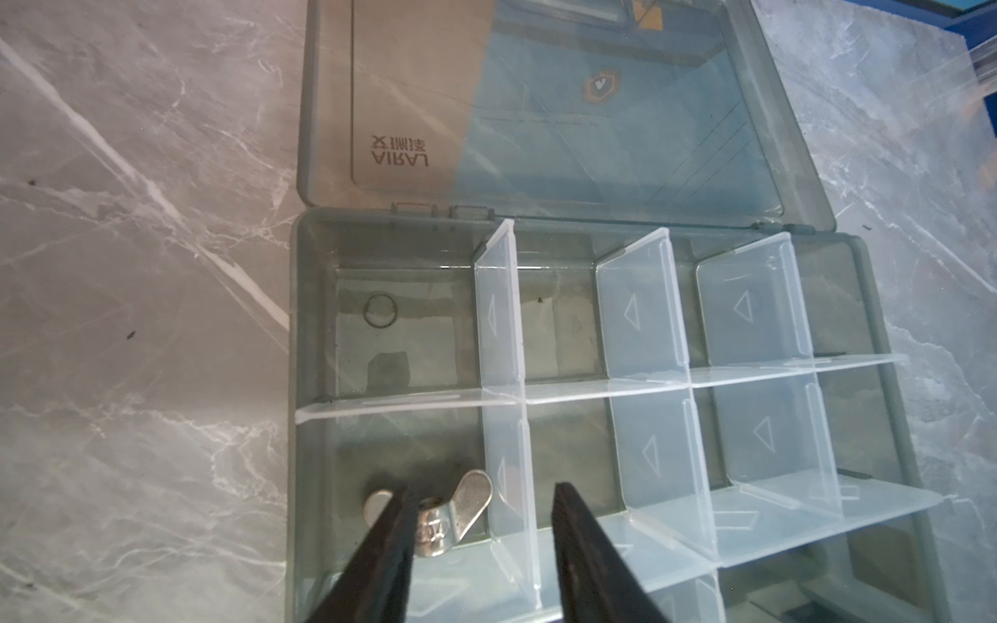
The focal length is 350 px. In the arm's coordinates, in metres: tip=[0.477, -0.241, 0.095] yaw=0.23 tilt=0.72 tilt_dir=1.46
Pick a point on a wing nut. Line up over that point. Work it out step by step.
Wing nut: pixel (453, 517)
Spot straight below the gripper: (438, 455)
Error right in the picture: about 0.004 m
Error up in the picture: about -0.019 m
Picture right, in the arm's axes = (cos(yaw), sin(yaw)) = (cos(0.23), sin(0.23)) = (0.974, 0.228)
Picture up, in the arm's axes = (-sin(yaw), cos(yaw)) = (-0.228, 0.974)
Move = error right * picture right + error up * picture up = 0.004 * (0.974, 0.228) + (-0.019) * (-0.228, 0.974) = (0.008, -0.018) m
Goal = tip + move = (0.477, -0.241) + (0.008, -0.018) = (0.485, -0.259) m
Distance to move = sqrt(0.008^2 + (-0.018)^2) = 0.01970 m
Lined up already (within 0.02 m)? 0.01970 < 0.02, so yes
